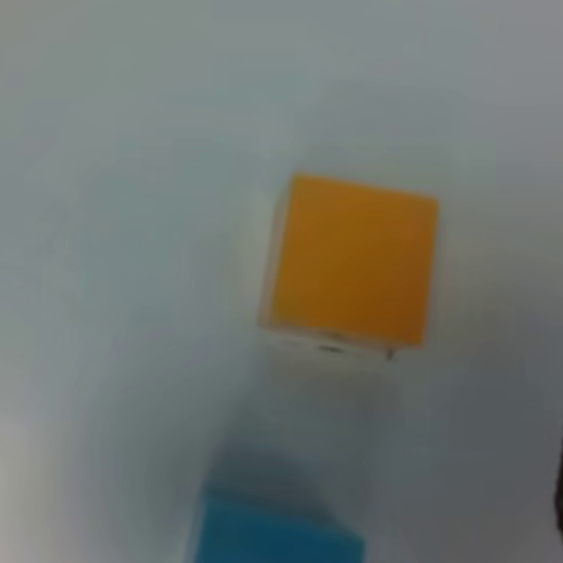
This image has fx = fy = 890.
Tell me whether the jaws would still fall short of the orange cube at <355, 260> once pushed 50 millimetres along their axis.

yes

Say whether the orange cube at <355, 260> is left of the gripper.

no

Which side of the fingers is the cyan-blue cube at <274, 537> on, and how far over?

right: 0.01 metres

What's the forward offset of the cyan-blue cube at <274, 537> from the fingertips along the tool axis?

0.07 metres

